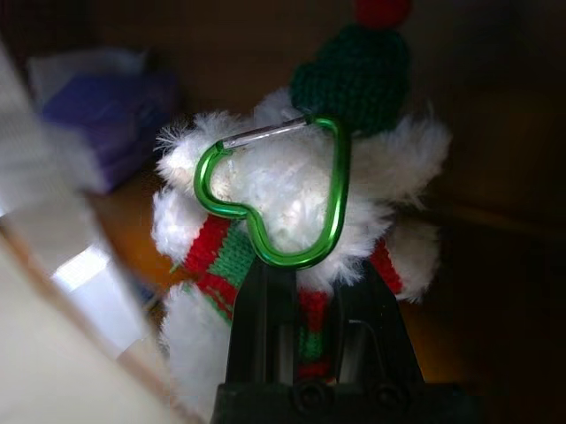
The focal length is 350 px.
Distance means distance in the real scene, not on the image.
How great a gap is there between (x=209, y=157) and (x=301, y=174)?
0.03 meters

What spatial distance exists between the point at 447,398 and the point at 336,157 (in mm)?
53

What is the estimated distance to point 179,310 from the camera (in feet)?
0.36

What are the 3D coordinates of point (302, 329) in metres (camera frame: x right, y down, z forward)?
(0.006, 0.028, 0.083)

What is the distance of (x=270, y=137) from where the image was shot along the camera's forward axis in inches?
3.63

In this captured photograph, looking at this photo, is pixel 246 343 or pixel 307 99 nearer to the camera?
pixel 246 343

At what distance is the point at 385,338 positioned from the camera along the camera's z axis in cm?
7.3

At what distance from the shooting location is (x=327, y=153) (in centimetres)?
8.7

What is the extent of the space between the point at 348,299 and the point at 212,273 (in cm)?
4.4

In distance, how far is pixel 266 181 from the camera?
0.09 meters

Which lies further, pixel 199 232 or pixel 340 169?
pixel 199 232

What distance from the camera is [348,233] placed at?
0.283 ft

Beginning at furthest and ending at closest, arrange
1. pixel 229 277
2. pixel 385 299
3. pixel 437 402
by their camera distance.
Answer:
1. pixel 229 277
2. pixel 385 299
3. pixel 437 402

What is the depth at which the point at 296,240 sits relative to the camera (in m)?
0.08

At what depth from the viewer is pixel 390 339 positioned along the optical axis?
0.238ft

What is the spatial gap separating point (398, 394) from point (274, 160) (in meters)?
0.06

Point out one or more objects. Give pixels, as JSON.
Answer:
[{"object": "purple box", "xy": [98, 109]}]

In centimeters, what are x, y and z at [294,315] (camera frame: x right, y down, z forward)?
(0.3, 2.2, 7.4)
